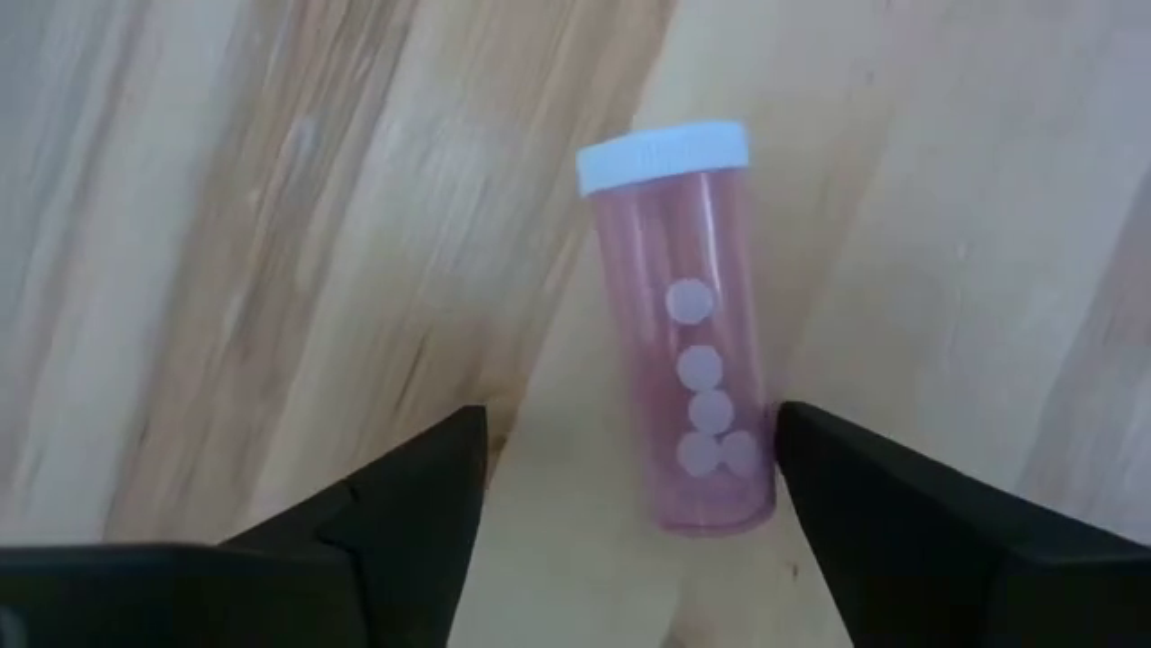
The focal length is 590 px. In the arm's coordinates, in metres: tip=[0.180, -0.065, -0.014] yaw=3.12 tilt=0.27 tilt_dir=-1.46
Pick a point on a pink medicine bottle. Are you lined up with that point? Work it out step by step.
Pink medicine bottle: at (660, 177)
Going straight down, the gripper lands at: (635, 431)
Error right in the picture: about 0.004 m
Error up in the picture: about 0.046 m
Picture right, in the arm's axes = (cos(yaw), sin(yaw)) = (cos(3.12), sin(3.12)) = (-1.000, 0.022)
Picture up, in the arm's axes = (-sin(yaw), cos(yaw)) = (-0.022, -1.000)
Move = error right * picture right + error up * picture up = 0.004 * (-1.000, 0.022) + 0.046 * (-0.022, -1.000) = (-0.005, -0.046) m
Target = tip + move = (0.180, -0.065) + (-0.005, -0.046) = (0.175, -0.111) m
Length of the move = sqrt((-0.005)^2 + (-0.046)^2) = 0.046 m
Lined up (within 0.02 m)? 0.046 >= 0.02, so no
